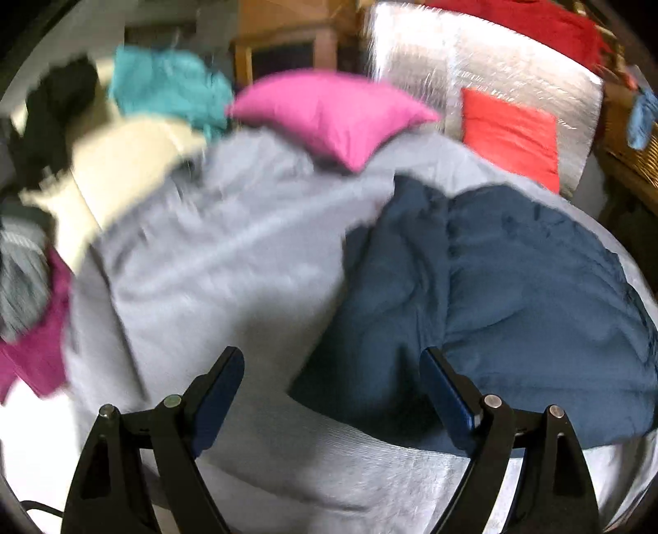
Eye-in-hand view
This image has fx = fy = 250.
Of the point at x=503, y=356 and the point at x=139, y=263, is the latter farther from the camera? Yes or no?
Yes.
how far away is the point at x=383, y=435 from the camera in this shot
11.8 cm.
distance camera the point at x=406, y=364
13.2 cm.
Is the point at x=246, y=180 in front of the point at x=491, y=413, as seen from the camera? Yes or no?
No.
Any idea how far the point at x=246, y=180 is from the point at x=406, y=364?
46.0 cm.
